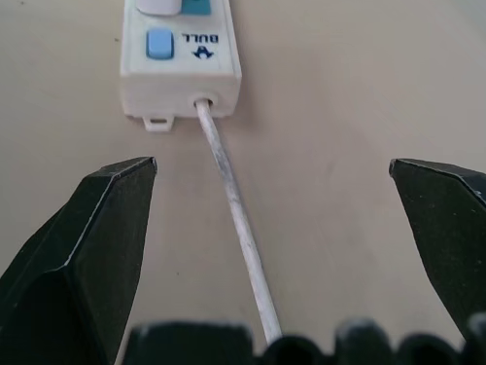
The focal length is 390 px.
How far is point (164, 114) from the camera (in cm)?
18.1
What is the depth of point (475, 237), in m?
0.07
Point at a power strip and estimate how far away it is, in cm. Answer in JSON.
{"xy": [181, 60], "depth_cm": 16.9}
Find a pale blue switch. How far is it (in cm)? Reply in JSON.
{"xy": [158, 44], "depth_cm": 16.8}
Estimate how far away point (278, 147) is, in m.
0.20
